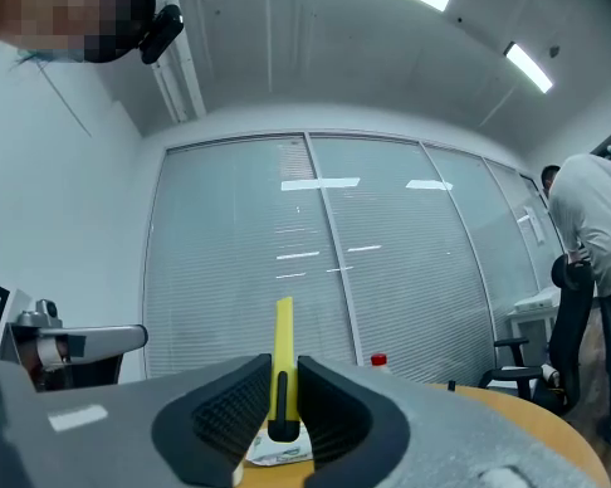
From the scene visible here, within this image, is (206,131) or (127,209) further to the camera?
(206,131)

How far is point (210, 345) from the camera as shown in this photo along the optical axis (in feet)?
2.44

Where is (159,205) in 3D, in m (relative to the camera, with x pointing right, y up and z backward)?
(-0.902, 0.262, -0.985)

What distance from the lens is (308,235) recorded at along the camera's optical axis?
3.380ft

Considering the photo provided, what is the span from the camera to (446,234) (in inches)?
46.10

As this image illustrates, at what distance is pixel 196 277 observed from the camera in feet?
2.82

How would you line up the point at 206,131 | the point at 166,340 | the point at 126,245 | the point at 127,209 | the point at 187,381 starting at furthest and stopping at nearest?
the point at 206,131 → the point at 127,209 → the point at 126,245 → the point at 166,340 → the point at 187,381

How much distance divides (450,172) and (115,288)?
2588 millimetres

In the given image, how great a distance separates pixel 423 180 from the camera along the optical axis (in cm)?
133.6

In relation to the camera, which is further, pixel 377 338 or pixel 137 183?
pixel 137 183

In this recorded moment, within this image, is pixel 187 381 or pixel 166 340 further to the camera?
pixel 166 340

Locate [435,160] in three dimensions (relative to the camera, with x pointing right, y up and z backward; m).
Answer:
(1.147, 0.750, -1.480)

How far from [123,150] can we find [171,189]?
563 millimetres

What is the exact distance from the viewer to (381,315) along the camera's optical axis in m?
0.91

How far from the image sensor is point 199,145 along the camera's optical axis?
3.932 ft

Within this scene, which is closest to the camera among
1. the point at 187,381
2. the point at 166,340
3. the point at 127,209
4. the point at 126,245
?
the point at 187,381

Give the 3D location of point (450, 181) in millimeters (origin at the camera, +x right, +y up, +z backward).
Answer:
(1221, 542, -1400)

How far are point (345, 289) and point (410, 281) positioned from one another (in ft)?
1.32

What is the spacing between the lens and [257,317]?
830mm

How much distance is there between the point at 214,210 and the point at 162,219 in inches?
13.04

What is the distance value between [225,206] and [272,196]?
0.28 metres

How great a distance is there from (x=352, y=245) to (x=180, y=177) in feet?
3.82

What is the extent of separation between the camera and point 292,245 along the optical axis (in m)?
0.99
